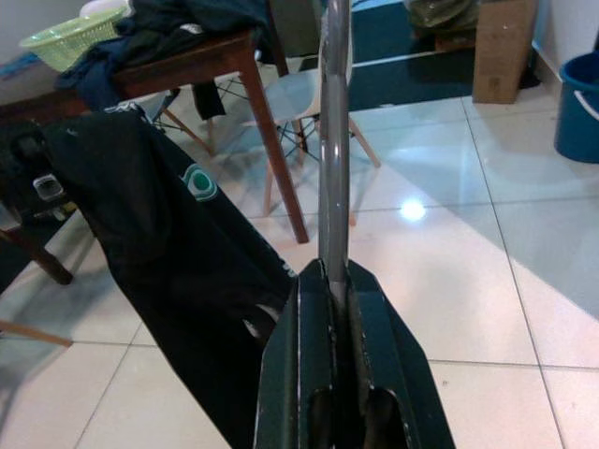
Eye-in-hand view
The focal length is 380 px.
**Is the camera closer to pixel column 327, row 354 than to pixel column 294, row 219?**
Yes

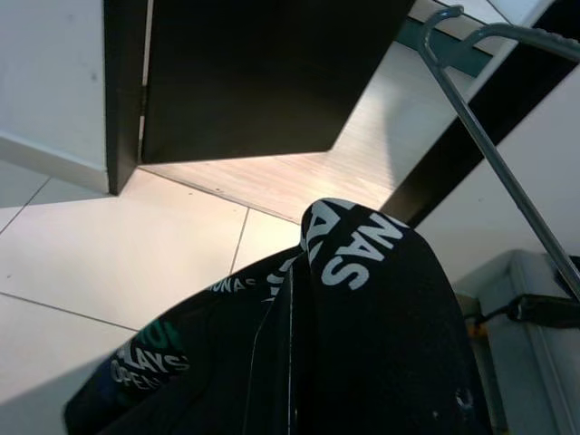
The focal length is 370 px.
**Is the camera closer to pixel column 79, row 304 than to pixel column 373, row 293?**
No

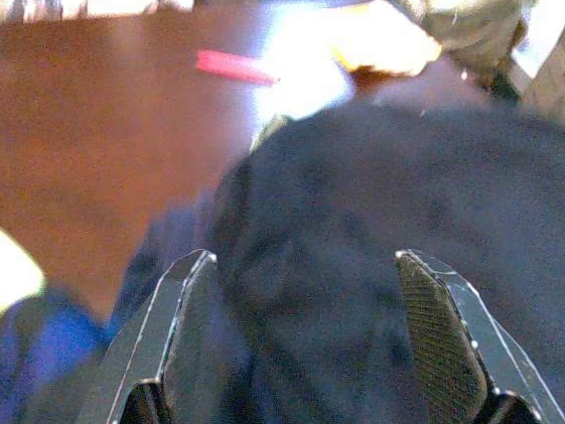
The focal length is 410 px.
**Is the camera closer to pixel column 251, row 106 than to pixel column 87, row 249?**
No

